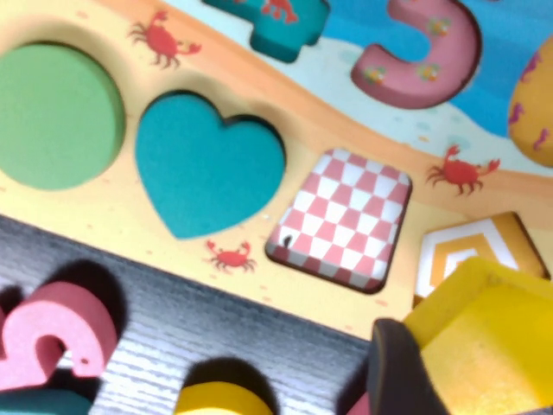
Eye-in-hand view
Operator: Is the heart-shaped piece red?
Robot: No, it's teal.
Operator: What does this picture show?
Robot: A beach-themed puzzle board with colorful shapes and printed crabs lies on a dark surface, with a yellow-tipped gripper at the lower right.
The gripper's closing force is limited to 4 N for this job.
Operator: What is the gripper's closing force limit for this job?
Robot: 4 N
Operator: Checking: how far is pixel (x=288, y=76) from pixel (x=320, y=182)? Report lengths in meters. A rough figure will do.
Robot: 0.03 m
